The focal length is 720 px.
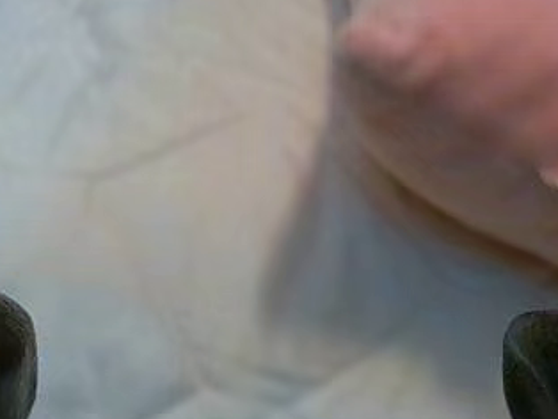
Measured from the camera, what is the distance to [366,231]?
317 millimetres

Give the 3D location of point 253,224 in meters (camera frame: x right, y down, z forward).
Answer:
(-0.012, 0.006, 0.301)

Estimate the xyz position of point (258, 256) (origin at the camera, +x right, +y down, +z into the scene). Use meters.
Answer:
(-0.009, 0.019, 0.295)

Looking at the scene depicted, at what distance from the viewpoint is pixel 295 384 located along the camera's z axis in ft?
0.92

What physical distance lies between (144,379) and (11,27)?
184mm

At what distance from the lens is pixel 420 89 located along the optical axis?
0.22 m

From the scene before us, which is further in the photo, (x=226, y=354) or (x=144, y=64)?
(x=144, y=64)

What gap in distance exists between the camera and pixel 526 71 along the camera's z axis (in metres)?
0.22

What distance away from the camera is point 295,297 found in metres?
0.29

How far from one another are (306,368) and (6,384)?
0.21 meters

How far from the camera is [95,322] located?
0.862 feet

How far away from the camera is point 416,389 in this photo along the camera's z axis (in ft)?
0.96

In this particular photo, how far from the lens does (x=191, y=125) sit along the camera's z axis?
1.065 feet

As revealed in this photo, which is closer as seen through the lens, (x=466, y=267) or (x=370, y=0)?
(x=370, y=0)

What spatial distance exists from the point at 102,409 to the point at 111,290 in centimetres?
4.4

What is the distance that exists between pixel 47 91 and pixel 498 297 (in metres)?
0.21

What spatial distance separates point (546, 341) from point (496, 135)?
0.453 ft

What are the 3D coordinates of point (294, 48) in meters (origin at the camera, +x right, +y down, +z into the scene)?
(0.006, -0.084, 0.389)

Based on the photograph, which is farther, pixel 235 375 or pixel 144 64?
pixel 144 64

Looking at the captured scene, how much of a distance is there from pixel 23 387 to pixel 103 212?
0.19 m

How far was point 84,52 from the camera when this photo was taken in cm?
34.0
